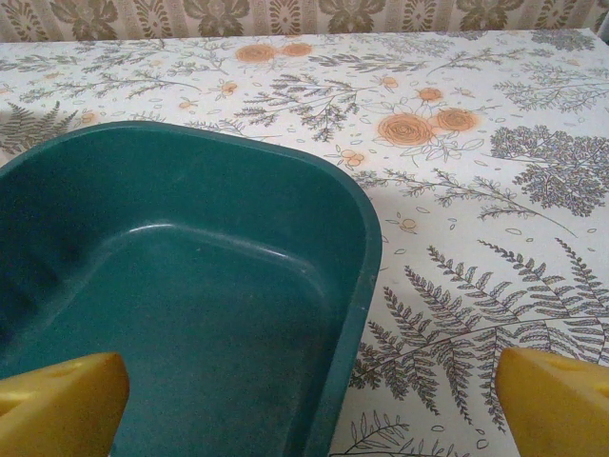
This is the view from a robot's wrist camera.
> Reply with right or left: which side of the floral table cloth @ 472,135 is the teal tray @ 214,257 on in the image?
Left
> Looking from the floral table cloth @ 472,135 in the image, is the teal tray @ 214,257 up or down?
Down
